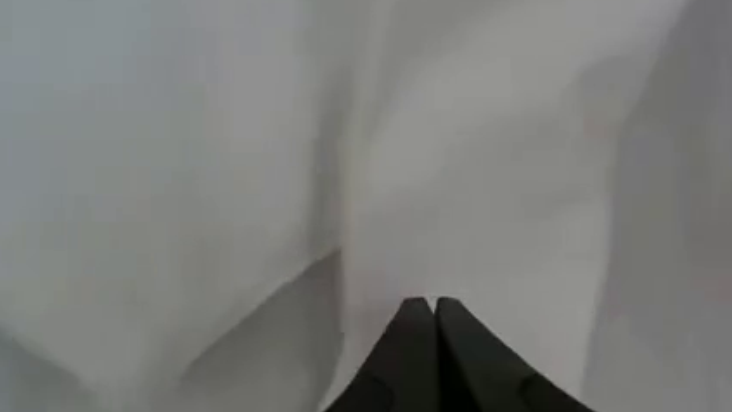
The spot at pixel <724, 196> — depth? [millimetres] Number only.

169

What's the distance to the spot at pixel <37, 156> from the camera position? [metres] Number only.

0.118

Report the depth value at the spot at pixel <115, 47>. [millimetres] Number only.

121

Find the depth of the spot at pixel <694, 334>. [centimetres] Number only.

17.0

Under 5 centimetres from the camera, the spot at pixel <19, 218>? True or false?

False

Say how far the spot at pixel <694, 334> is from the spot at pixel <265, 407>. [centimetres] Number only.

13.2

